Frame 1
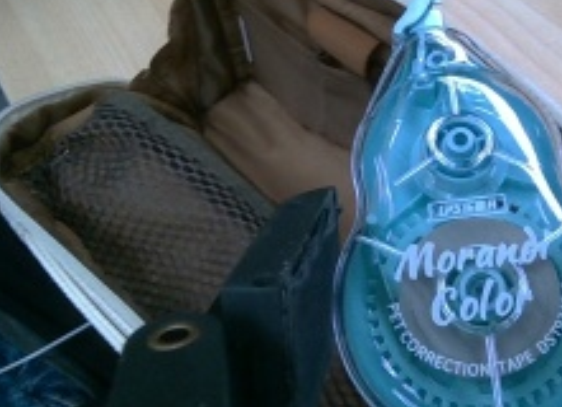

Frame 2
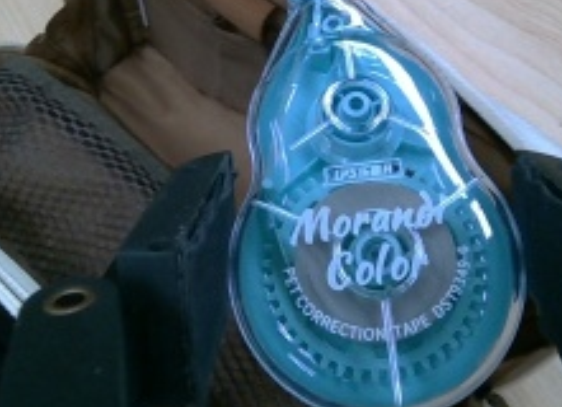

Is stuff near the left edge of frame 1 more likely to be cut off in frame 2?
Yes
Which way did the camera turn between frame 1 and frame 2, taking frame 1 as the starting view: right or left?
Right
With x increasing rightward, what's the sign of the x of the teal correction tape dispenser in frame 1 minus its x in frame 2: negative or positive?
Positive
